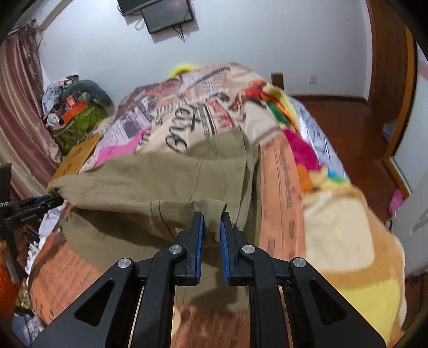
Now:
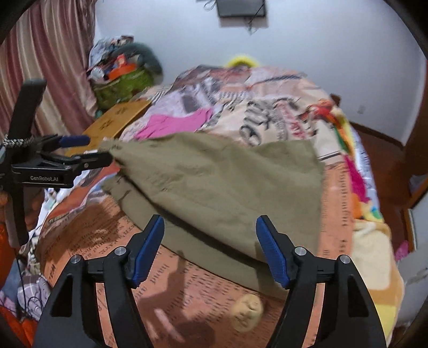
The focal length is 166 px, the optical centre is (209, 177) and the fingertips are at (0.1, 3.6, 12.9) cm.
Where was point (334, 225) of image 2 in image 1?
[278, 208]
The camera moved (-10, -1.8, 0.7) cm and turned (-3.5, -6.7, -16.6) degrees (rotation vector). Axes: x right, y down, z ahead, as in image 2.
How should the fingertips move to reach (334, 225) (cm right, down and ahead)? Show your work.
Same point in image 1: (278, 208)
Lens distortion: too large to triangulate
Depth ≈ 21.3 cm
Right of the camera ≈ 21.4 cm
Down from the camera ≈ 8.2 cm
Offset = (right, down, depth) - fingertips = (21.4, 8.2, 21.3) - (0.1, 3.6, 12.9) = (21.3, 4.6, 8.4) cm
Between the fingers? no
